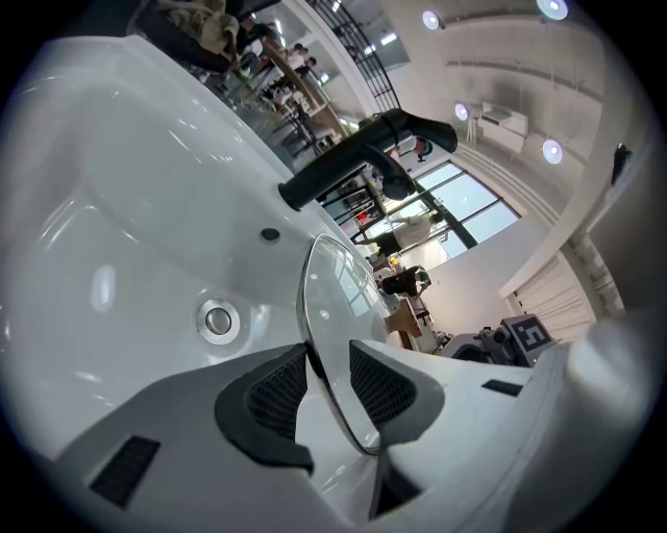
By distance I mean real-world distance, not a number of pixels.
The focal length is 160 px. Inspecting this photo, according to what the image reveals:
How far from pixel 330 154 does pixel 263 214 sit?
101mm

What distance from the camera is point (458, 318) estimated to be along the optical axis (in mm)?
2495

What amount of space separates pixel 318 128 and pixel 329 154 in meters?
2.72

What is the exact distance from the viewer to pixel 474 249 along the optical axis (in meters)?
2.73

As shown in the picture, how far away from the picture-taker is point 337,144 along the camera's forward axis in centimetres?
15.5

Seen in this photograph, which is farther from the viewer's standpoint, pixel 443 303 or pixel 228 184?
pixel 443 303

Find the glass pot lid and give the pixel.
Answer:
[336, 303]

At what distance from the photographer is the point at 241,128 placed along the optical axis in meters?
0.15

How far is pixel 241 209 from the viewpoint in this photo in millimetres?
130

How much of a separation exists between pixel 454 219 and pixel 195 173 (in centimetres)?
489.4

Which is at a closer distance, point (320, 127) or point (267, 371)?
point (267, 371)

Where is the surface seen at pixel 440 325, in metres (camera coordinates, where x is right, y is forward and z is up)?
(2.192, 2.628, -1.254)

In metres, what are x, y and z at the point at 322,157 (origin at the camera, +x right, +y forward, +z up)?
(-0.008, 0.162, 0.121)

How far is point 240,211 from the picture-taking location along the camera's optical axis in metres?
0.13

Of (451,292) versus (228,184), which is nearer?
(228,184)

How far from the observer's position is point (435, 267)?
10.275 ft

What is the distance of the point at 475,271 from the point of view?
2584 mm

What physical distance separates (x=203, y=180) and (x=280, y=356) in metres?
0.14
